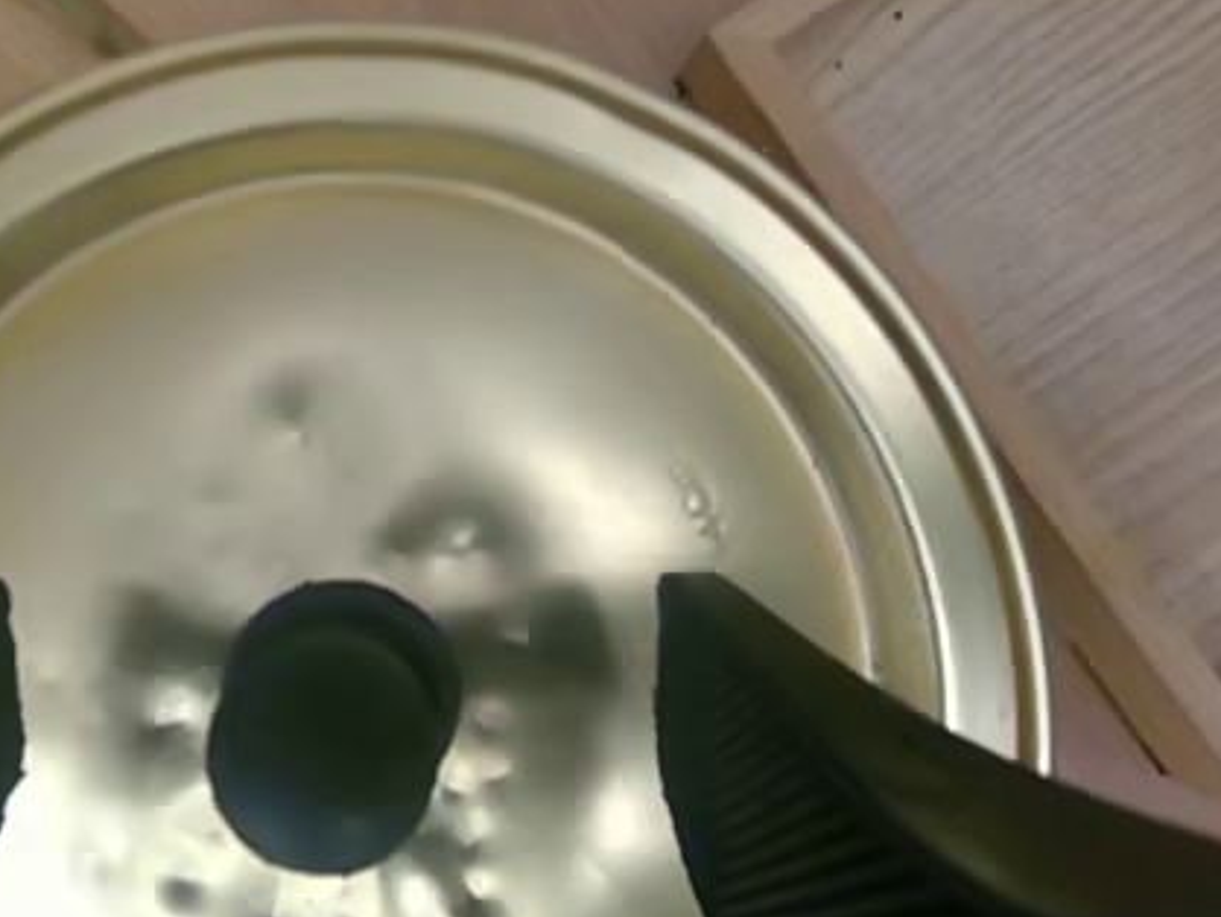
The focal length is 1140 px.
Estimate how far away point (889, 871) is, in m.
0.065
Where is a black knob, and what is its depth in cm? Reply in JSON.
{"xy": [334, 725], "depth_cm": 11.2}
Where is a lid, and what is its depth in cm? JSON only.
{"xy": [465, 340], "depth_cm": 14.7}
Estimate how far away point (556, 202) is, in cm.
15.0
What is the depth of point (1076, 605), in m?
0.202
